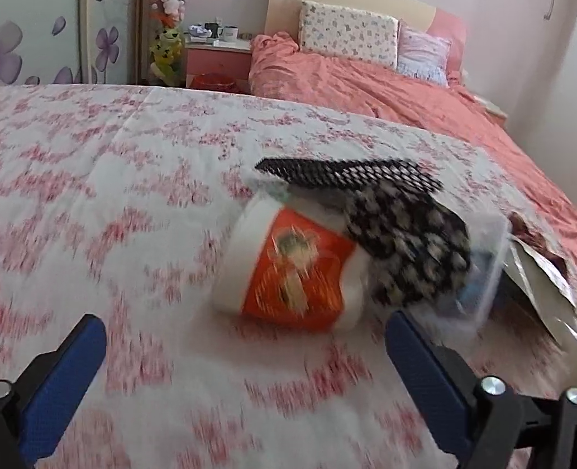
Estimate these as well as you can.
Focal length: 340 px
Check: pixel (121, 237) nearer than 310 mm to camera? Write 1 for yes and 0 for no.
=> 1
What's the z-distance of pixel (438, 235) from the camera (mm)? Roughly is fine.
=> Approx. 183 mm
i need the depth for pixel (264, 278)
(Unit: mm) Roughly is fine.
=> Approx. 176 mm
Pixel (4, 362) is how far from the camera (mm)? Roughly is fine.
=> Approx. 128 mm
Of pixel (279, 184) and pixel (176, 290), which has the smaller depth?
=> Pixel (176, 290)
